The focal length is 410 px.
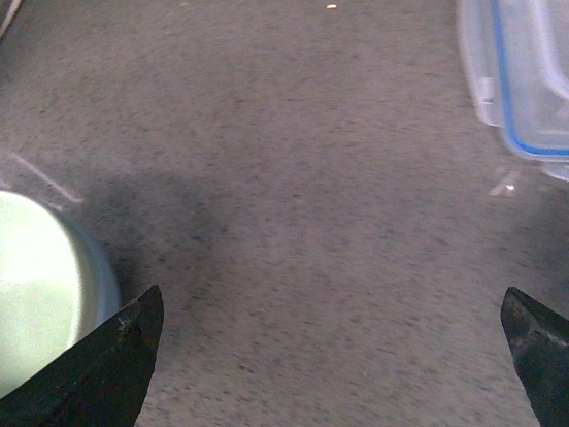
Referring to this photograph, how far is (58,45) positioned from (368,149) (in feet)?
0.96

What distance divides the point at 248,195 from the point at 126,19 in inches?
8.41

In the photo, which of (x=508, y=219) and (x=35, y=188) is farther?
(x=35, y=188)

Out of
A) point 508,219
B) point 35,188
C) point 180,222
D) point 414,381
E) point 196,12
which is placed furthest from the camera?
point 196,12

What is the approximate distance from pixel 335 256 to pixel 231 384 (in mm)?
101

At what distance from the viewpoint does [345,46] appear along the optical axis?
323 mm

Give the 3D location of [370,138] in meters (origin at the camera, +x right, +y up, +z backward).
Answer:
(0.062, 0.054, -0.293)

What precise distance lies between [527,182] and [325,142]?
13.8cm

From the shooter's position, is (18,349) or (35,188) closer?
(18,349)

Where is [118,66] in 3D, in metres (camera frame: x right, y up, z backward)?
(-0.142, 0.125, -0.348)

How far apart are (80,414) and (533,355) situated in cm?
9.0

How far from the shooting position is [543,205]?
25.9cm

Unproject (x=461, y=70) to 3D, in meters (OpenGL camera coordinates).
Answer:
(0.132, 0.107, -0.301)

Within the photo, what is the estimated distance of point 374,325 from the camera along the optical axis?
0.819 feet

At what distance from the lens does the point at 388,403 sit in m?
0.23

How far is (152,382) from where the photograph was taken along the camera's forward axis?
0.26 metres

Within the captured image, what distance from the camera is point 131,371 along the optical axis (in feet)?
0.28

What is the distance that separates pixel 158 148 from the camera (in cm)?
31.4

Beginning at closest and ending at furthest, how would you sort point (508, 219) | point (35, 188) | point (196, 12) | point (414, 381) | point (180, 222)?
point (414, 381), point (508, 219), point (180, 222), point (35, 188), point (196, 12)

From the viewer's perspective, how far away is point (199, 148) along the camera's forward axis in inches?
12.17

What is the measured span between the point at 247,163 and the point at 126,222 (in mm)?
97

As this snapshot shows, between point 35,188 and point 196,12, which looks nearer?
point 35,188

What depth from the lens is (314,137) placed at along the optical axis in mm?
299
